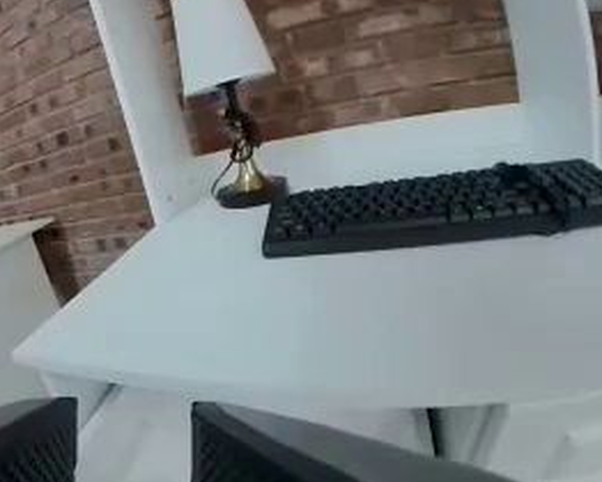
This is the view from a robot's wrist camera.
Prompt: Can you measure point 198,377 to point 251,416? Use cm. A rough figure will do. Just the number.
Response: 16

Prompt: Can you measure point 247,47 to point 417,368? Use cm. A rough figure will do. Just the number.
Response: 49

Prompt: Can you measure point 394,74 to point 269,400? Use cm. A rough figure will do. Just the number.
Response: 72

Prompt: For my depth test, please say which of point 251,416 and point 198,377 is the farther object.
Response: point 198,377

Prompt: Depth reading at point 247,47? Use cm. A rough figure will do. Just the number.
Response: 50

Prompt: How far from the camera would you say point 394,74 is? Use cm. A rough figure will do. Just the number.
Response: 75

